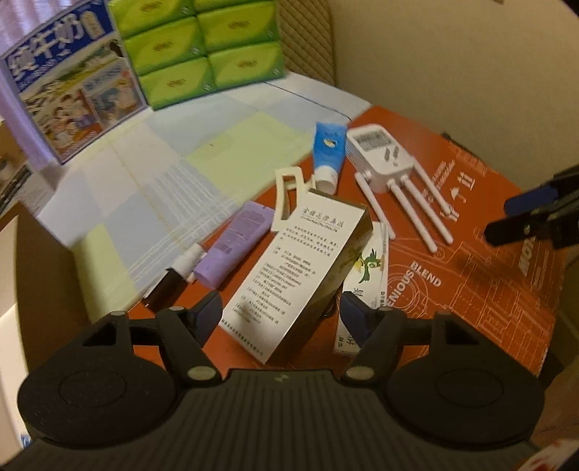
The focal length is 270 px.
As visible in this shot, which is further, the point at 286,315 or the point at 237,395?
the point at 286,315

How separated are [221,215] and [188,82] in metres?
0.296

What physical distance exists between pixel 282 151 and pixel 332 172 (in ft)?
0.298

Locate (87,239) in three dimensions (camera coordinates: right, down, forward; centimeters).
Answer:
(-26.7, 1.3, 30.0)

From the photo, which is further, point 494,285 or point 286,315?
point 494,285

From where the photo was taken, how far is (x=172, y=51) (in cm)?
35.8

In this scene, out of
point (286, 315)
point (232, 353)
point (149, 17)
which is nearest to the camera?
point (286, 315)

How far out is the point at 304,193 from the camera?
0.907 ft

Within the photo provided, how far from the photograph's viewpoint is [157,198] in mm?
325

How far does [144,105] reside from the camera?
456 mm

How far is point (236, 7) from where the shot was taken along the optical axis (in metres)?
0.322

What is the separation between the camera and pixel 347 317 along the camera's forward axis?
0.406ft

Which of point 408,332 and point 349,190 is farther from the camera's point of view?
point 349,190

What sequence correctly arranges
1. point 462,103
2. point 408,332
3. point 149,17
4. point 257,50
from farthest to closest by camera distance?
point 462,103, point 257,50, point 149,17, point 408,332

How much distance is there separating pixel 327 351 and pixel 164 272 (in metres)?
0.172

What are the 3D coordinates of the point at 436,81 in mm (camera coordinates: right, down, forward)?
(491, -472, 658)

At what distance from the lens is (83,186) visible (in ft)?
1.172

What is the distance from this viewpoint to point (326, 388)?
0.055m

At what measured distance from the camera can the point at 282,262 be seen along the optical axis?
0.685 ft

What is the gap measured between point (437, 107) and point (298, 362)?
888mm

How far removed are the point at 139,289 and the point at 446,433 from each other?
29.2 centimetres

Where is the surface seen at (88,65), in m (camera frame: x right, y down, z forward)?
(-0.343, -0.291, 0.318)

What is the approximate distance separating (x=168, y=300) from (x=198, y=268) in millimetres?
49
